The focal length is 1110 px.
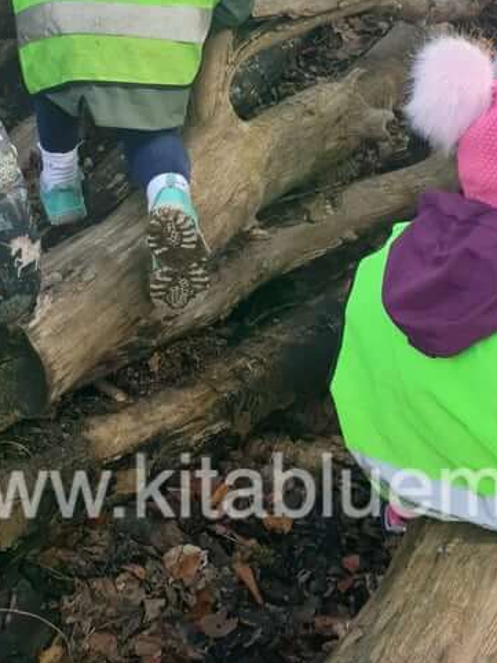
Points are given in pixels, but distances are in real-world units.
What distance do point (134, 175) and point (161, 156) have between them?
0.40 ft

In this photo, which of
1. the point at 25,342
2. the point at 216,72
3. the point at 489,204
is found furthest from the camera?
the point at 216,72

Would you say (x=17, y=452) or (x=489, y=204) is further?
(x=17, y=452)

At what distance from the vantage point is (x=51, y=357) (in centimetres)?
314

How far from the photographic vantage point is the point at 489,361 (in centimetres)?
246

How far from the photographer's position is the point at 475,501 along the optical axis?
106 inches

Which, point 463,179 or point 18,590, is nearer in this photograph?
point 463,179

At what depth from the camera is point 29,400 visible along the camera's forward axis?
3.24 metres

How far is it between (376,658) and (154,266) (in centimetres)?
131

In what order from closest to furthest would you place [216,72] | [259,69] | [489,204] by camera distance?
[489,204]
[216,72]
[259,69]

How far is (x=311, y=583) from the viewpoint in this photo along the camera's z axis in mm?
3527

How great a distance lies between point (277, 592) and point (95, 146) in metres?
1.76

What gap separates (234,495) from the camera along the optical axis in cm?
365

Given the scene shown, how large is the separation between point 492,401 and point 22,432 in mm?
1458

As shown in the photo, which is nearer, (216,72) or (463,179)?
(463,179)

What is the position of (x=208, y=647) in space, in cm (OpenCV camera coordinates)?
(-11, 86, 330)

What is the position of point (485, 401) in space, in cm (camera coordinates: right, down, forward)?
(51, 14, 249)

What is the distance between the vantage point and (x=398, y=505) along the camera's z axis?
9.56ft

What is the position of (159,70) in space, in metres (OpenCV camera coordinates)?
(-0.30, -0.85, 3.57)

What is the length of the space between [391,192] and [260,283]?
0.71m

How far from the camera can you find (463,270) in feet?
7.93

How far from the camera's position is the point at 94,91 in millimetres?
3582

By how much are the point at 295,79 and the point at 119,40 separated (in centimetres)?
148
